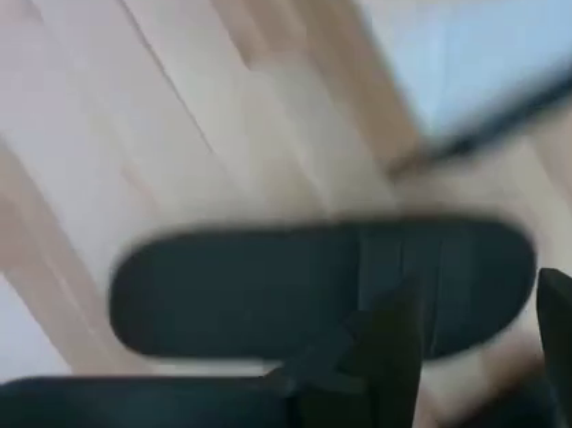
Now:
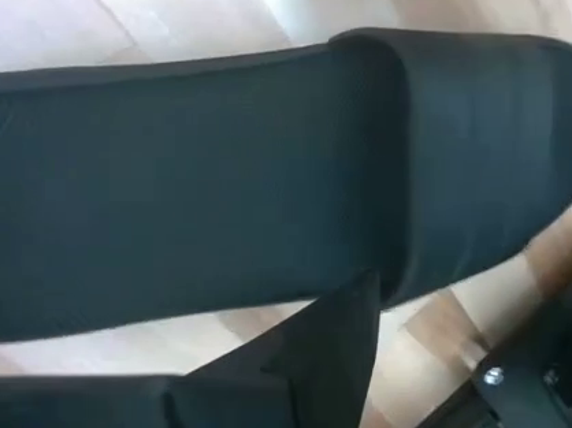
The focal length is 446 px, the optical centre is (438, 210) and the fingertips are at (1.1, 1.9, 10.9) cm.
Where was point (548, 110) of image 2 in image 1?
[473, 259]
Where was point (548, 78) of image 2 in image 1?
[471, 243]
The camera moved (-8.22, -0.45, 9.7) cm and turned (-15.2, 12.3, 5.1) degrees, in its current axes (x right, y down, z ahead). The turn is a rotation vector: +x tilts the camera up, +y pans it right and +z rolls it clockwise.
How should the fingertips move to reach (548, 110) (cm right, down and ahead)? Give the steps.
Same point in image 1: (473, 259)
Lens distortion: small
With the camera's turn undone = (473, 259) rotated by (15.2, -12.3, -5.1) degrees = (375, 141)
Shift in x = 375 - 548 = -173 px
Pixels from centre = 375 - 438 = -63 px
Depth = (focal length · move right - pixels from centre · move ahead) / shift = (446 · (-8.22) - (-63) · 9.7) / (-173) = (-3666.12 - (-611.1)) / (-173) = -3055.02 / (-173) = 17.7 cm
Right of the camera = (x - centre x) · depth / focal length = (548 - 438) · 17.7 / 446 = 4.4 cm
Down from the camera = (y - centre y) · depth / focal length = (110 - 210) · 17.7 / 446 = -4.0 cm
From the fingertips = (right, down, depth) - fingertips = (4.4, -4.0, 17.7) - (1.1, 1.9, 10.9) = (3.3, -5.9, 6.8) cm
Is that point where the fingertips would close? no
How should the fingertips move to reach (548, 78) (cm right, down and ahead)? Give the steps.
Same point in image 1: (471, 243)
Lens distortion: small
With the camera's turn undone = (471, 243) rotated by (15.2, -12.3, -5.1) degrees = (372, 124)
Shift in x = 372 - 548 = -176 px
Pixels from centre = 372 - 438 = -66 px
Depth = (focal length · move right - pixels from centre · move ahead) / shift = (446 · (-8.22) - (-66) · 9.7) / (-176) = (-3666.12 - (-640.2)) / (-176) = -3025.92 / (-176) = 17.2 cm
Right of the camera = (x - centre x) · depth / focal length = (548 - 438) · 17.2 / 446 = 4.2 cm
Down from the camera = (y - centre y) · depth / focal length = (78 - 210) · 17.2 / 446 = -5.1 cm
From the fingertips = (right, down, depth) - fingertips = (4.2, -5.1, 17.2) - (1.1, 1.9, 10.9) = (3.1, -7.0, 6.3) cm
Is that point where the fingertips would close? no
